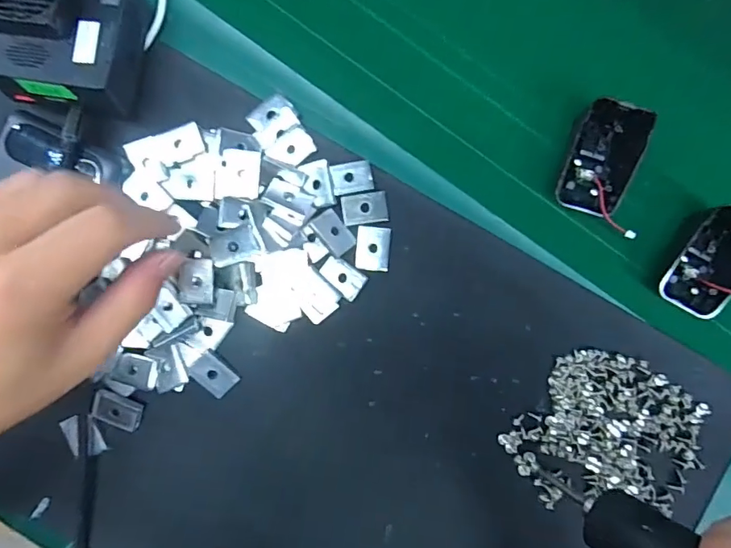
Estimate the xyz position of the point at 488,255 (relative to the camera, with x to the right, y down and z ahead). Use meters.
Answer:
(0.082, -0.013, 0.320)

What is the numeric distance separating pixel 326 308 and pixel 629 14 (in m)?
0.49

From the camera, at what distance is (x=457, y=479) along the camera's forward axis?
318 mm

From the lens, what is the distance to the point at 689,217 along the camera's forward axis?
33.5 centimetres

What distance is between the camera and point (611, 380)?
0.32m

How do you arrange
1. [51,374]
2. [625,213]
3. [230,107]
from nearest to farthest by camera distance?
[51,374], [230,107], [625,213]

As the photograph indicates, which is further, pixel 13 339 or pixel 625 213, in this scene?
pixel 625 213

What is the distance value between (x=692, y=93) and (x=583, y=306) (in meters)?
0.34

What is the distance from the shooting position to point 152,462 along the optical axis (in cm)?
31.2

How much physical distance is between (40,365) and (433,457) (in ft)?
0.76

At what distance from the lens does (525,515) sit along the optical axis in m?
0.32

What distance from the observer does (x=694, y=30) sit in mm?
494

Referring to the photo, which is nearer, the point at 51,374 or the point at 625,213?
the point at 51,374

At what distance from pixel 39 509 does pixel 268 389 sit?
16.1cm

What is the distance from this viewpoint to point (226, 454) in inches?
12.37

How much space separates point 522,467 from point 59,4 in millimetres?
388

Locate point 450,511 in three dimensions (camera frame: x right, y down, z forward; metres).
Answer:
(0.056, 0.156, 0.318)

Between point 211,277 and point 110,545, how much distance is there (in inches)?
7.27

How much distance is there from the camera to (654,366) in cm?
32.2

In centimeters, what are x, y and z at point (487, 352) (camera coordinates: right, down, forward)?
(8.1, 5.2, 32.1)

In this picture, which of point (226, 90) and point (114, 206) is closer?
point (114, 206)

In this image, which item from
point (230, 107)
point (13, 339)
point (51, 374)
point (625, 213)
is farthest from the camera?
point (625, 213)

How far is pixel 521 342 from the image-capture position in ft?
1.05
